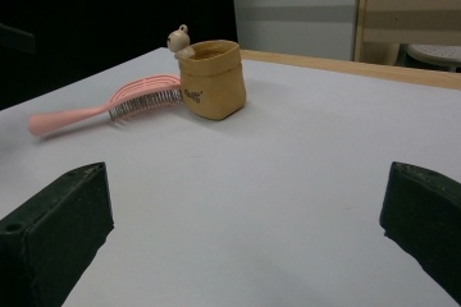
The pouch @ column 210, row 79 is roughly 7.4 cm across.
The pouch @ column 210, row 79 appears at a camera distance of 31.1 cm.
